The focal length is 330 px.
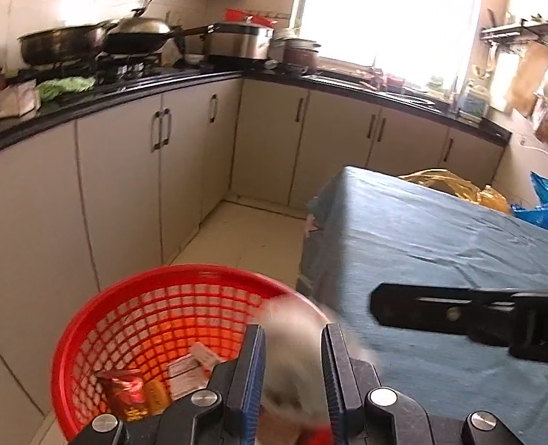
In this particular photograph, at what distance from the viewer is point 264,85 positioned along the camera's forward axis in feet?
5.285

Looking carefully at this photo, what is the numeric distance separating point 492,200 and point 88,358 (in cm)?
111.0

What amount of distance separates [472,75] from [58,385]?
2.285 m

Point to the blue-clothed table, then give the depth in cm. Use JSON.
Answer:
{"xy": [430, 241], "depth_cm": 41.3}

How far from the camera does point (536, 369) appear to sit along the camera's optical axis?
22.3 centimetres

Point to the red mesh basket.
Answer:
[166,286]

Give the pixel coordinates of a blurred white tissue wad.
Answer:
[296, 343]

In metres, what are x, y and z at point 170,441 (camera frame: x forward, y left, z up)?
(0.060, 0.024, -0.049)

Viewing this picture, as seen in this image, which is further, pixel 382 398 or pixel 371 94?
pixel 371 94

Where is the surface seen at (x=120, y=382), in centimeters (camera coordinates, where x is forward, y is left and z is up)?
(22.0, 12.5, -12.4)

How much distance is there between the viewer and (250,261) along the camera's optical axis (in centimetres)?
149.9

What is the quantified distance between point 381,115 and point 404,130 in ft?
0.472

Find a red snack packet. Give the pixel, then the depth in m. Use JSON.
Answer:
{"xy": [123, 391], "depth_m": 0.215}

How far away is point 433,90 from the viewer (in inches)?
73.67

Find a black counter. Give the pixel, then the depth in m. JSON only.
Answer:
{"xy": [27, 123], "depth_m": 0.485}

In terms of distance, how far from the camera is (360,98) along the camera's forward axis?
1.532 metres

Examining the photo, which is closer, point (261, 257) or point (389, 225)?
point (389, 225)

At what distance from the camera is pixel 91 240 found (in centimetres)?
80.5

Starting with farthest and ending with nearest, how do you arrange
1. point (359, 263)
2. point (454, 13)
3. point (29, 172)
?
point (454, 13) > point (29, 172) > point (359, 263)

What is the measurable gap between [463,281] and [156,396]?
350 mm

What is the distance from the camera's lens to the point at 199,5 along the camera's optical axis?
6.015 ft

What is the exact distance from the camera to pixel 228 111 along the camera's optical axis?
5.145ft
